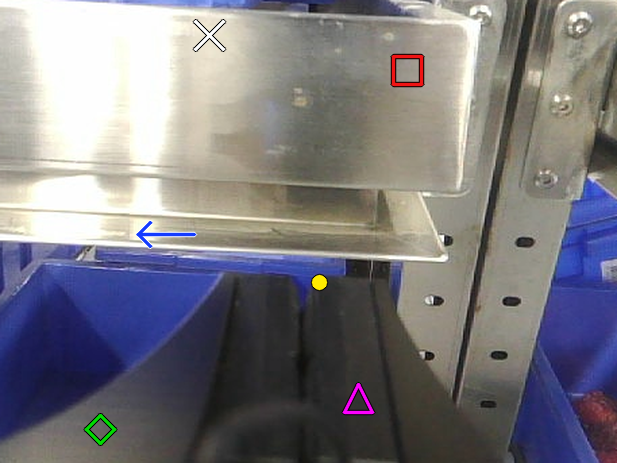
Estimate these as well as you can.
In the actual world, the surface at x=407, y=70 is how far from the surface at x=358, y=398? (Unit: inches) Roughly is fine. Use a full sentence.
The straight-line distance between the surface at x=407, y=70 and the surface at x=358, y=398 is 8 inches.
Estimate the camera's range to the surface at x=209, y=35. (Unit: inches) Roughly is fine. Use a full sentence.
In this image, the depth of the surface at x=209, y=35 is roughly 10 inches.
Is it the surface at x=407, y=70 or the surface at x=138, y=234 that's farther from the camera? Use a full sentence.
Measured from the camera, the farther of the surface at x=407, y=70 and the surface at x=138, y=234 is the surface at x=138, y=234.
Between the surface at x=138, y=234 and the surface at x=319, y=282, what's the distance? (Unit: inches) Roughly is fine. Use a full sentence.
The surface at x=319, y=282 lies at a distance from the surface at x=138, y=234 of about 8 inches.
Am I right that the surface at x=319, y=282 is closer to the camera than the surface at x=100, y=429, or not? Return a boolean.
False
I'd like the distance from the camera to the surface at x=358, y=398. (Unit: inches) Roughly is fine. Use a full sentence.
The camera sees the surface at x=358, y=398 at a depth of 3 inches.
